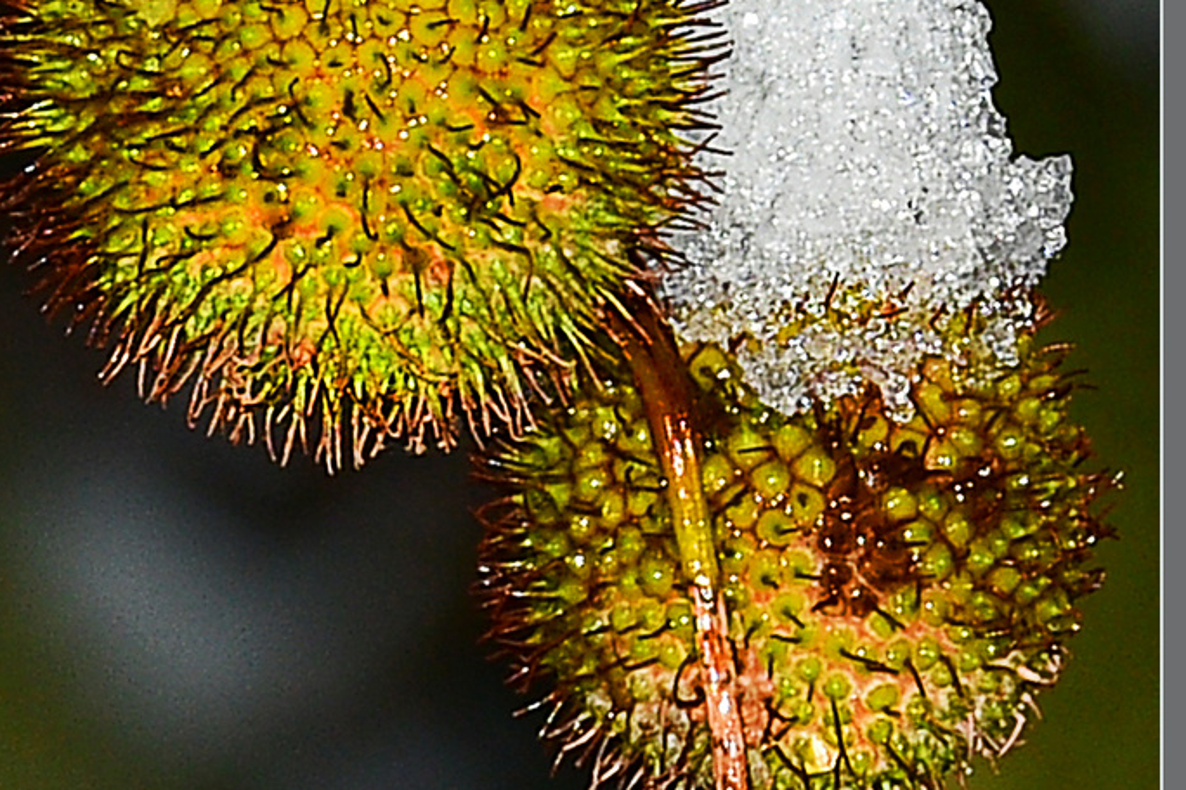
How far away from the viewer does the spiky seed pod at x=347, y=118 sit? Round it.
roughly 13 cm
